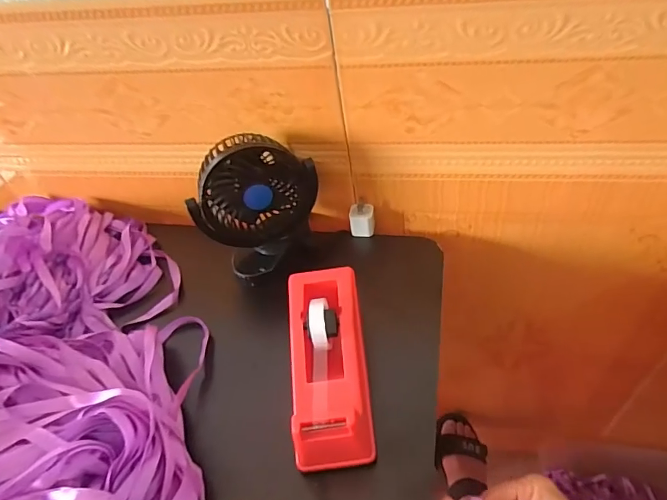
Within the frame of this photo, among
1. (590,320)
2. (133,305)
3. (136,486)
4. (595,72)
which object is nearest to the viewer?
(136,486)

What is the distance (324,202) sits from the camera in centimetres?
51.3

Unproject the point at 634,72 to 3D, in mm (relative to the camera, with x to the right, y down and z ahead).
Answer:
(255, -151, 342)

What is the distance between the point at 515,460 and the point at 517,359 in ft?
1.548

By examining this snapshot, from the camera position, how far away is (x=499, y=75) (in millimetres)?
371

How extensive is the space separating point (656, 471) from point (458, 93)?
910mm

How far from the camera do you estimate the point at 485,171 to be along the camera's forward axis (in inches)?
17.36

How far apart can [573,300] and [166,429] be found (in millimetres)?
533

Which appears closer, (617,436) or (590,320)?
(590,320)

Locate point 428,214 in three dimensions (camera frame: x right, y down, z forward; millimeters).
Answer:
(114, -42, 503)

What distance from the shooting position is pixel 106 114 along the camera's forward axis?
490mm

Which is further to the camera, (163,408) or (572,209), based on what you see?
(572,209)

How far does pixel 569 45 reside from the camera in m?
0.341

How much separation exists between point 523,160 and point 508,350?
383mm

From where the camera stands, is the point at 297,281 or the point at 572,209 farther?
the point at 572,209

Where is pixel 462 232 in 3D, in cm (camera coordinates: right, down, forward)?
(15.7, -2.1, 50.9)

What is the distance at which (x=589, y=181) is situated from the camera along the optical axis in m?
0.428

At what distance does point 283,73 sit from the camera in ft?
1.357

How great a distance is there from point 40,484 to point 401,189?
39.5 centimetres

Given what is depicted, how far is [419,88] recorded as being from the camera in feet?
1.287

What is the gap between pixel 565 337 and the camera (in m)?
0.640

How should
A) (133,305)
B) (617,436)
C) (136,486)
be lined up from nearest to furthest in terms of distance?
(136,486), (133,305), (617,436)

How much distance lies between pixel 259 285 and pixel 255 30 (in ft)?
0.812
